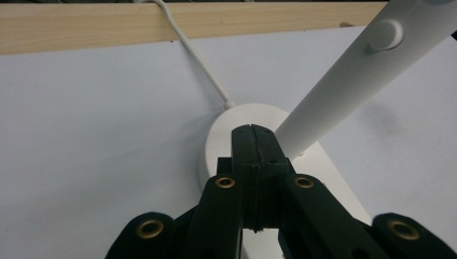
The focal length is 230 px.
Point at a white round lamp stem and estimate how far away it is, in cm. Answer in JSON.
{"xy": [413, 24], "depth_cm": 7.2}
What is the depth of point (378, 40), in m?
0.079
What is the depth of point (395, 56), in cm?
8.0
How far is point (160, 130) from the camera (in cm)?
19.1
